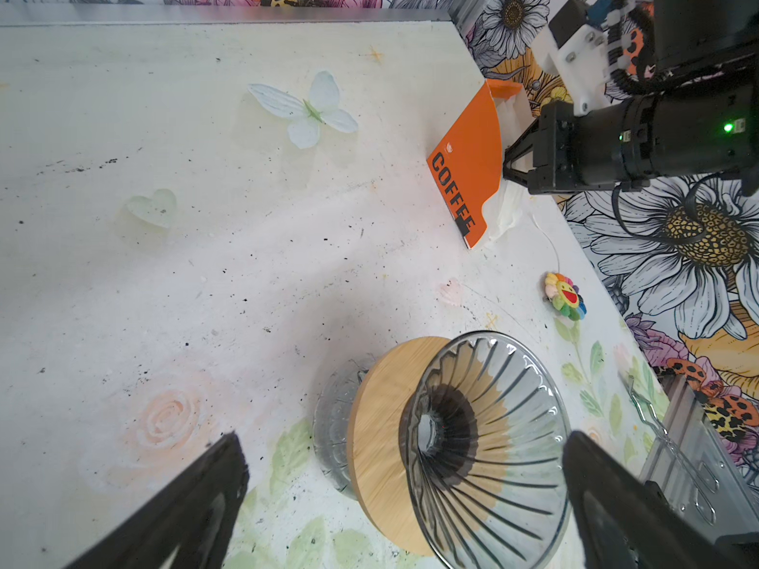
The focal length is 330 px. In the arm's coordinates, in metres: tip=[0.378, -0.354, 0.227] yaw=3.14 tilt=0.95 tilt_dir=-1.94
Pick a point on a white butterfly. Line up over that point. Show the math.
White butterfly: pixel (304, 112)
Spot straight below the gripper: (286, 430)
Gap right in the picture ~ -0.019 m (measured in the arm's xy plane; from this camera angle, the point appears right of the landing spot)
Gap up in the picture ~ 0.307 m
Picture right, in the arm's axes = (cos(yaw), sin(yaw)) = (cos(3.14), sin(3.14)) = (-1.000, 0.002)
Picture up, in the arm's axes = (-sin(yaw), cos(yaw)) = (-0.002, -1.000)
Move = gap right * picture right + gap up * picture up = -0.019 * (-1.000, 0.002) + 0.307 * (-0.002, -1.000) = (0.018, -0.307) m
Target = tip + move = (0.378, -0.354) + (0.018, -0.307) = (0.396, -0.661) m
Distance to move = sqrt(0.018**2 + (-0.307)**2) = 0.308 m
Lined up before the move (within 0.02 m)? 0.308 >= 0.02, so no
